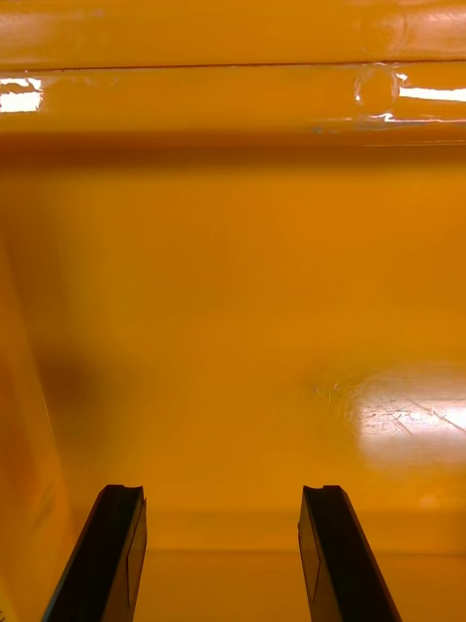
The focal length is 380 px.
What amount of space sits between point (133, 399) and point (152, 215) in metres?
0.107

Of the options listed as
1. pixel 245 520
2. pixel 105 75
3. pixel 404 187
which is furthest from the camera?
pixel 245 520

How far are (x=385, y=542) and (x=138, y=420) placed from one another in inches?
7.67

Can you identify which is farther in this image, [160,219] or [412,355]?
[412,355]

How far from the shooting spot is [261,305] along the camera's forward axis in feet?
0.649

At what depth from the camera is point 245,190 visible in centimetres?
17.5

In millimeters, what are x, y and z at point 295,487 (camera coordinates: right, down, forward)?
(46, 114, 247)

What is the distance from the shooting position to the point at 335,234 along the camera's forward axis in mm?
183

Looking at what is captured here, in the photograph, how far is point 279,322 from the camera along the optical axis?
0.201 metres

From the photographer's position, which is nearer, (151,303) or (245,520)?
(151,303)

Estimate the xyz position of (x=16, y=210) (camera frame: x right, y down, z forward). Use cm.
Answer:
(-9.8, -4.8, 18.0)

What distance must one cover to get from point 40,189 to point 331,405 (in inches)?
7.48

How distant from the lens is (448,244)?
0.184 metres

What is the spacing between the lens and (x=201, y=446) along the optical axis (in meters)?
0.235

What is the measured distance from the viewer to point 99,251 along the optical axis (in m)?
0.188

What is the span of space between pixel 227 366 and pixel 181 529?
0.444 feet

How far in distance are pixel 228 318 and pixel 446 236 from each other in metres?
0.113

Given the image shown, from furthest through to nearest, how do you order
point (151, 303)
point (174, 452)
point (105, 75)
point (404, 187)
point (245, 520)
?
1. point (245, 520)
2. point (174, 452)
3. point (151, 303)
4. point (404, 187)
5. point (105, 75)

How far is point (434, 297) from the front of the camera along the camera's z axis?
195 mm

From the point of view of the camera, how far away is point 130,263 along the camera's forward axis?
190 millimetres

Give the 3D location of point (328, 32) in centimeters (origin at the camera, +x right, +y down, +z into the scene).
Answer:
(2.9, -7.8, 10.6)

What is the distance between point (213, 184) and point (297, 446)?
0.527 feet

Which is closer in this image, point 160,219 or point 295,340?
point 160,219
